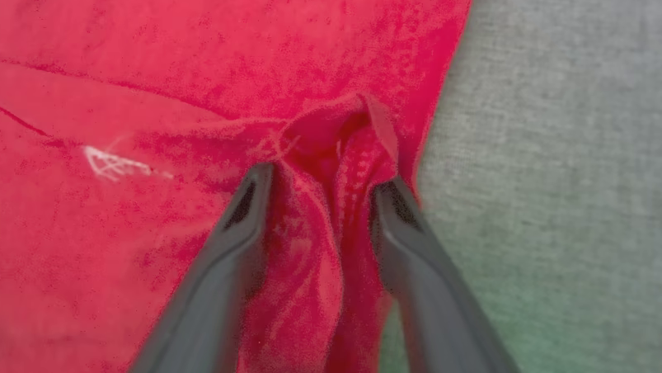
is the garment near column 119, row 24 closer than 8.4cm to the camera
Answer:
nope
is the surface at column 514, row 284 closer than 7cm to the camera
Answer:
nope
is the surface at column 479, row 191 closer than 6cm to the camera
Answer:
nope
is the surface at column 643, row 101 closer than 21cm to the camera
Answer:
yep
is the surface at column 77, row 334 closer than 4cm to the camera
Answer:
nope
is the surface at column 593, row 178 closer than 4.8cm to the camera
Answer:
nope
